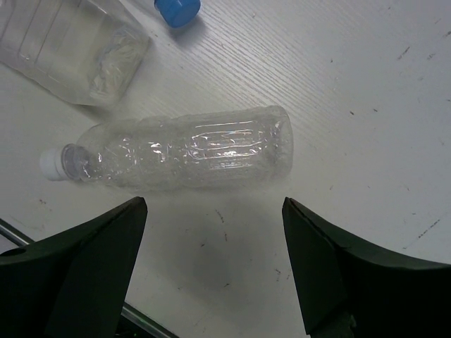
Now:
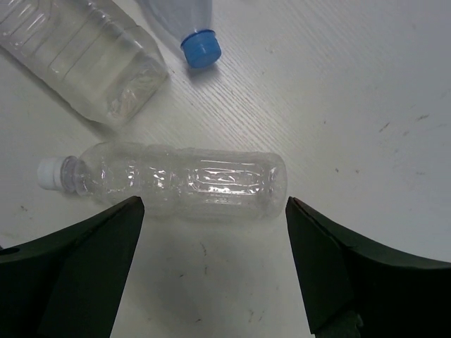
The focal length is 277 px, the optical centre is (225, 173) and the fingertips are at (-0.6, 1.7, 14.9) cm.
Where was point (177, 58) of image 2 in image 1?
[156, 19]
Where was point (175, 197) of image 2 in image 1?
[177, 169]
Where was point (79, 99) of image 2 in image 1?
[57, 84]
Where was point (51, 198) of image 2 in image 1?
[63, 188]
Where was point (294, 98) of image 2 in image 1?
[293, 40]
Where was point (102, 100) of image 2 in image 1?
[82, 80]
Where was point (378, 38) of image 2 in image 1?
out of view
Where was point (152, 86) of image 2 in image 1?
[135, 55]
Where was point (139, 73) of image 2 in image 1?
[115, 43]
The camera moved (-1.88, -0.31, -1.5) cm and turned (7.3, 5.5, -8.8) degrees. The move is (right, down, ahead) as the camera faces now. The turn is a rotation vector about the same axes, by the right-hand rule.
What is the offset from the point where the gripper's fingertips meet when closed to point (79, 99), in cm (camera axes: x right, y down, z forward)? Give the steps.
Same point in image 1: (57, 84)
Lens distortion: small
Corrected for the turn = (57, 84) rotated by (-7.3, -5.5, 8.8) degrees = (40, 90)
Parallax in x = 40 - 79 = -39 px
Pixels from centre = 40 - 225 = -185 px
Depth = (focal length × move right - pixels from centre × move ahead) / parallax = (277 × (-1.88) - (-185) × (-1.5)) / (-39) = (-520.76 - 277.5) / (-39) = -798.26 / (-39) = 20.5 cm
Right of the camera ≈ -11.0 cm
Down from the camera ≈ -5.5 cm
Offset = (right, down, depth) - fingertips = (-11.0, -5.5, 20.5) - (-0.6, 1.7, 14.9) = (-10.4, -7.2, 5.6) cm
Between the fingers? no
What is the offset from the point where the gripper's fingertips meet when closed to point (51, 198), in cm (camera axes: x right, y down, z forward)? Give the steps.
Same point in image 1: (63, 188)
Lens distortion: small
Corrected for the turn = (63, 188) rotated by (-7.3, -5.5, 8.8) degrees = (20, 197)
Parallax in x = 20 - 51 = -31 px
Pixels from centre = 20 - 225 = -205 px
Depth = (focal length × move right - pixels from centre × move ahead) / parallax = (277 × (-1.88) - (-205) × (-1.5)) / (-31) = (-520.76 - 307.5) / (-31) = -828.26 / (-31) = 26.7 cm
Right of the camera ≈ -17.1 cm
Down from the camera ≈ 2.5 cm
Offset = (right, down, depth) - fingertips = (-17.1, 2.5, 26.7) - (-0.6, 1.7, 14.9) = (-16.5, 0.8, 11.8) cm
Between the fingers? no
